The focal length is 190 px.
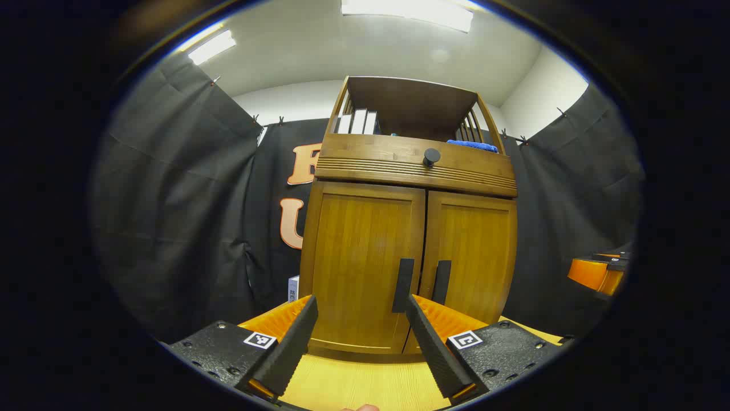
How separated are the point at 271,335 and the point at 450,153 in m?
0.521

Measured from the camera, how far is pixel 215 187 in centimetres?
76.6

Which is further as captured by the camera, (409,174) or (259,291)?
(259,291)

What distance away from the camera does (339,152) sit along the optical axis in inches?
17.63

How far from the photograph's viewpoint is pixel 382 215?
410mm

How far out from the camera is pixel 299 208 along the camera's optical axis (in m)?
0.989

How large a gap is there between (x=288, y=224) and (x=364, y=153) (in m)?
0.734

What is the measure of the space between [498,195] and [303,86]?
256.8 cm

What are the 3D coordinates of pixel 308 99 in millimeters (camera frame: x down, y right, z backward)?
(-1480, -640, -1727)

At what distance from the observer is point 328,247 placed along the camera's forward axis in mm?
400

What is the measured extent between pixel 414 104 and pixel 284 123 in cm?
98.3

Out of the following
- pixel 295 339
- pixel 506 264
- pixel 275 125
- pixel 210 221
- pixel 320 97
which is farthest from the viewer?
pixel 320 97

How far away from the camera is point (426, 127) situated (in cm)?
87.5

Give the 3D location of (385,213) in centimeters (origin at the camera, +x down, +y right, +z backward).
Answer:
(1.2, 5.1, -41.1)

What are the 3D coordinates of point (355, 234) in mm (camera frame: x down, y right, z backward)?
(64, -16, -404)

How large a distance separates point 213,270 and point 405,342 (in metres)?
0.991

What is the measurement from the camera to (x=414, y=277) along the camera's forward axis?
0.377 m

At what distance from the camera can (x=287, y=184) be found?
1.035 m

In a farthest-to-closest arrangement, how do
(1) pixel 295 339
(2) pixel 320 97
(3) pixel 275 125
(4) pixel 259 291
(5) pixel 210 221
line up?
(2) pixel 320 97 → (3) pixel 275 125 → (4) pixel 259 291 → (5) pixel 210 221 → (1) pixel 295 339

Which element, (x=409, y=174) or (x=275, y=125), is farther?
(x=275, y=125)

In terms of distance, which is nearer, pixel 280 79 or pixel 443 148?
pixel 443 148

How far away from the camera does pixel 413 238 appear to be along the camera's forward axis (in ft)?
1.307

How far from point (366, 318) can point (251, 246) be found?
2.902 ft
